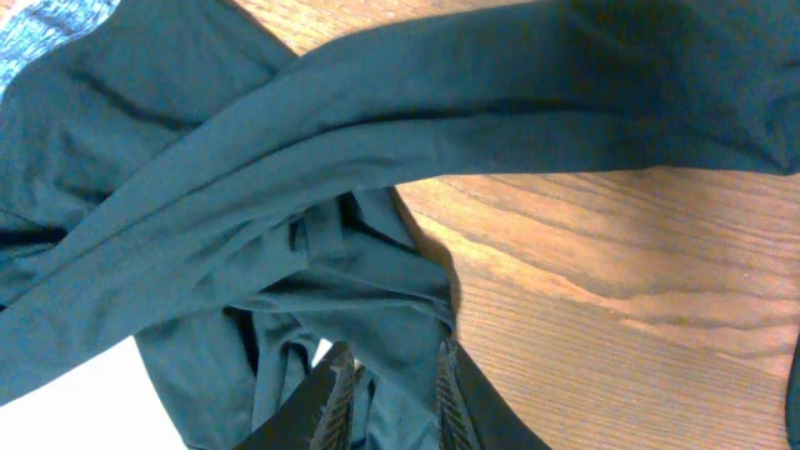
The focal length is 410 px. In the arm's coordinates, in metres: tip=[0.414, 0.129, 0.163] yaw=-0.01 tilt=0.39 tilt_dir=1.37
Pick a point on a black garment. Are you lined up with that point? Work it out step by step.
Black garment: pixel (204, 150)
Where the gripper would land: (377, 265)
Gap right in the picture ~ -0.109 m
Gap up in the picture ~ 0.072 m
Picture right, in the arm's axes = (cos(yaw), sin(yaw)) = (cos(-0.01), sin(-0.01)) = (1.000, -0.010)
Picture up, in the arm's axes = (-sin(yaw), cos(yaw)) = (0.010, 1.000)
Move = gap right * picture right + gap up * picture up = -0.109 * (1.000, -0.010) + 0.072 * (0.010, 1.000) = (-0.108, 0.073) m
Target = tip + move = (0.414, 0.129) + (-0.108, 0.073) = (0.306, 0.202) m
Length of the move = sqrt((-0.108)**2 + 0.073**2) = 0.130 m
Lined up (within 0.02 m)? 0.130 >= 0.02, so no
